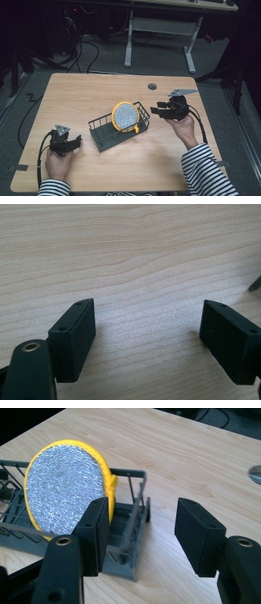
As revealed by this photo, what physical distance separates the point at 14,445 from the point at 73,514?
390 mm

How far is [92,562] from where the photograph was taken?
0.255 ft

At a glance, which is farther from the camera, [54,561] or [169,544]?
[169,544]

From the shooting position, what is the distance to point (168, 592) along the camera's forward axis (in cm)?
21.3

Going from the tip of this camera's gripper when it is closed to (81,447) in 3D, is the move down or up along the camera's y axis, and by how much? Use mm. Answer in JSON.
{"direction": "up", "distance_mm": 68}

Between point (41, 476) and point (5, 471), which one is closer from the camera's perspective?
point (41, 476)

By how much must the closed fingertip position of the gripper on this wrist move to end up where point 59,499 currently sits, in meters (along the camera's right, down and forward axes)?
(-0.088, -0.014, 0.085)

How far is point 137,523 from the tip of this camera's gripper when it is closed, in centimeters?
12.1

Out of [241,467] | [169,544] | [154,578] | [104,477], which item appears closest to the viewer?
[104,477]

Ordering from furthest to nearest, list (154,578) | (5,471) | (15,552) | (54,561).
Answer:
(5,471) → (15,552) → (154,578) → (54,561)

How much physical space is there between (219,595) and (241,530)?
95 millimetres

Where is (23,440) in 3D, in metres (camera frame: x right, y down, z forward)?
(-0.283, -0.173, 0.461)

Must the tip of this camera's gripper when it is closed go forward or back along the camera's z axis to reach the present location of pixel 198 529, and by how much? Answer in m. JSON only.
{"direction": "back", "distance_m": 0.034}

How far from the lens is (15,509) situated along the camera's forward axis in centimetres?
27.8

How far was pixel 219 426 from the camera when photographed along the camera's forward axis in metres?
1.415

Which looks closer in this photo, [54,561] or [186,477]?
[54,561]

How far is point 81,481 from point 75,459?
0.023 m

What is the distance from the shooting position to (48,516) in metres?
0.203

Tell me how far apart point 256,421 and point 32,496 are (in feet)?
5.688

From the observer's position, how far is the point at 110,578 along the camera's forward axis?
231mm

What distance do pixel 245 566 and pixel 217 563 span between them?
19mm

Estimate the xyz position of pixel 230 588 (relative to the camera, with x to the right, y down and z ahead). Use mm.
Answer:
(37, 31, 66)

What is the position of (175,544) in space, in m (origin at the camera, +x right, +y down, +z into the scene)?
(0.061, 0.054, 0.246)

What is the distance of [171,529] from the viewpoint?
26.0 centimetres

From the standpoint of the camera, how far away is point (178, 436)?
384 millimetres

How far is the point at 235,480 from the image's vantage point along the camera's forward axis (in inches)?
11.62

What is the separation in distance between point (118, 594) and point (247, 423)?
1.676 metres
